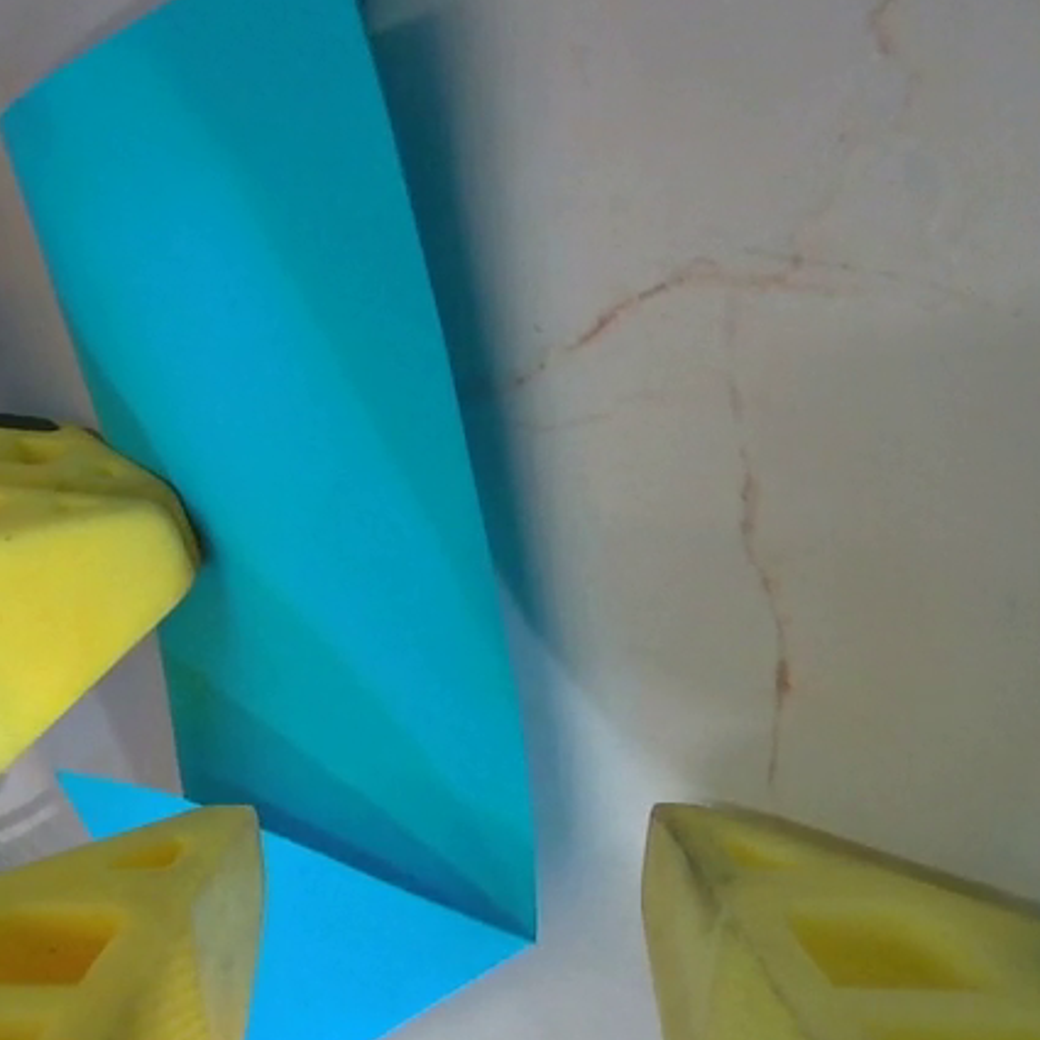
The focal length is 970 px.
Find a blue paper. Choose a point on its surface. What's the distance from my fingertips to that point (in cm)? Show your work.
Where the fingertips would meet: pixel (454, 852), depth ≈ 9.4 cm
Blue paper: pixel (209, 172), depth ≈ 10.8 cm
Ahead = object depth − fingertip depth = 10.8 − 9.4 = 1.4 cm
Right of the fingertips ≈ -2.7 cm
Down from the fingertips ≈ -7.2 cm
Straight-line distance = √(ahead² + right² + down²) = √(1.4² + (-2.7)² + (-7.2)²) = 7.8 cm
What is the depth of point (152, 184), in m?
0.117
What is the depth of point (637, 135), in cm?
7.5
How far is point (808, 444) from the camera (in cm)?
7.4
